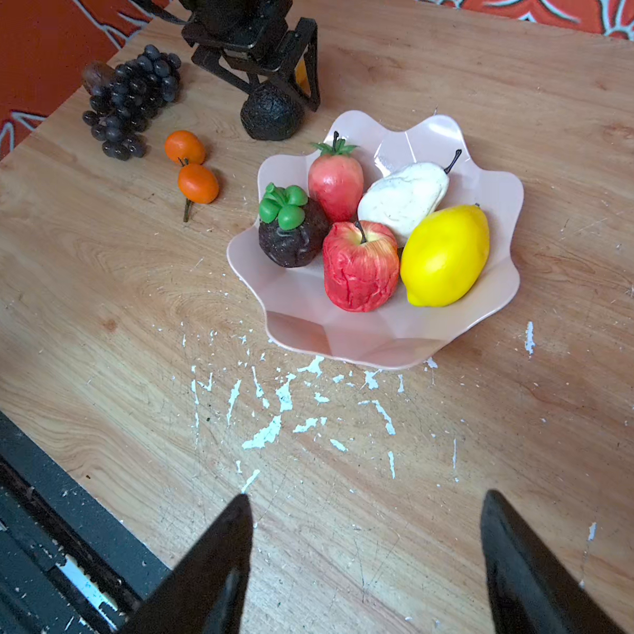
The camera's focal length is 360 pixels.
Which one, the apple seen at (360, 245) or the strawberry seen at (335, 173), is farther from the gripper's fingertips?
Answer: The strawberry
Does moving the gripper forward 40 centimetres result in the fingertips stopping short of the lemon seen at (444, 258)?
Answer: No
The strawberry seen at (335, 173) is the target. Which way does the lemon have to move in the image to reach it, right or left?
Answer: Left
